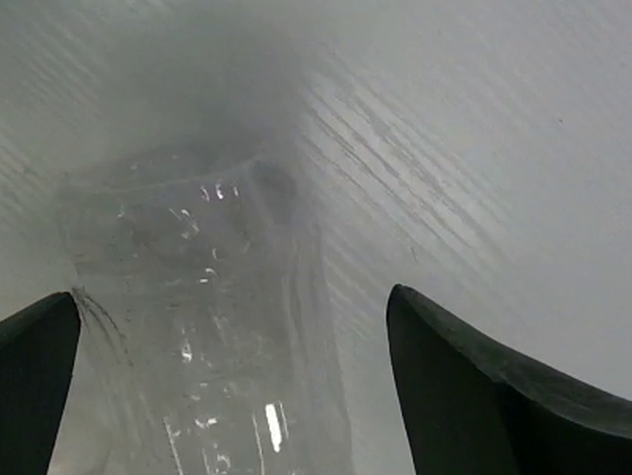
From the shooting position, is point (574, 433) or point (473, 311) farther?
point (473, 311)

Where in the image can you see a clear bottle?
(211, 388)

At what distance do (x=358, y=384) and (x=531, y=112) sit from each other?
10.7 centimetres

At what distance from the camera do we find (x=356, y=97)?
0.189 m

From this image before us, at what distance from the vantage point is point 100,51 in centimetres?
16.9

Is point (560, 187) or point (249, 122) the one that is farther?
point (560, 187)

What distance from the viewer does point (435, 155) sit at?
0.200 meters

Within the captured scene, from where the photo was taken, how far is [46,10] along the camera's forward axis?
16.3 cm

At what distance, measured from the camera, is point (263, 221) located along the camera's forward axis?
0.631 feet

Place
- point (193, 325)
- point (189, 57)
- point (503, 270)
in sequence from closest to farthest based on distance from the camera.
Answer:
point (189, 57) → point (193, 325) → point (503, 270)

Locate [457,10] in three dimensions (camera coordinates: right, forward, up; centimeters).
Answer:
(4.2, 18.7, 6.8)

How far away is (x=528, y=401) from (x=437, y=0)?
0.137 m

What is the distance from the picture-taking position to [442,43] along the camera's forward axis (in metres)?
0.190

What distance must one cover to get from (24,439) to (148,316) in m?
0.084

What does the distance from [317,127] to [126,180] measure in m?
0.060

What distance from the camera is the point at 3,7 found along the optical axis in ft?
0.525

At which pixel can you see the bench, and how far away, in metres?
(535, 73), 0.199 metres

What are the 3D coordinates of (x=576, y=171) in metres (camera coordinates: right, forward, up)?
(0.085, 0.213, 0.022)

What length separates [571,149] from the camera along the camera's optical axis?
0.210 metres
